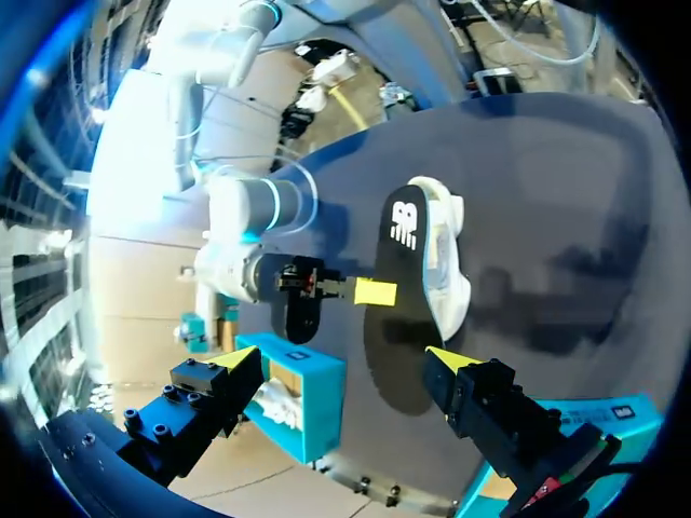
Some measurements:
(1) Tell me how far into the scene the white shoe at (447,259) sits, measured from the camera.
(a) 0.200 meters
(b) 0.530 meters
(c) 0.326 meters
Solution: c
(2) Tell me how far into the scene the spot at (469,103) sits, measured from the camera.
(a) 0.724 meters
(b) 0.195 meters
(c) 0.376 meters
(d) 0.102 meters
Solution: c
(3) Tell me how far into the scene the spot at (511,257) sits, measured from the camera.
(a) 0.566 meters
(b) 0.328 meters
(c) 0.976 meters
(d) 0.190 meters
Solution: b
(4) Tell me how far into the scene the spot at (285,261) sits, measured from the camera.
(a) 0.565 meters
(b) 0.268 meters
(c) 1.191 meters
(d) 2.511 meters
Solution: b
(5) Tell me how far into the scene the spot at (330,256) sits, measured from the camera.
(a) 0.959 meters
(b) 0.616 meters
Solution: b
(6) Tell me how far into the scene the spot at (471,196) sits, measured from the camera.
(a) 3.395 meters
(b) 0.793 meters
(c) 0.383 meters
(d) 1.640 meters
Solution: c
